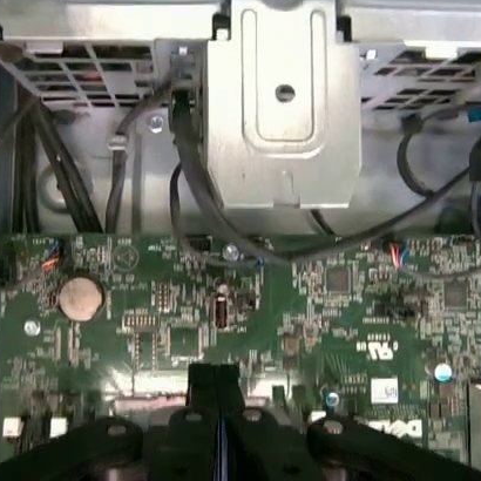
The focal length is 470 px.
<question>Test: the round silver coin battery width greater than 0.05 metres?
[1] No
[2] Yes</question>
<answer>[1]</answer>
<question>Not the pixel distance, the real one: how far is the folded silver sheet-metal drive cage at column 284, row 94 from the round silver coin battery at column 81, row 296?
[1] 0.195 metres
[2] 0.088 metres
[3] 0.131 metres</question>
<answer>[3]</answer>
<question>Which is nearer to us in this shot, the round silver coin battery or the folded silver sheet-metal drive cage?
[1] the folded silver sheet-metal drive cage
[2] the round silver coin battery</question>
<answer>[1]</answer>
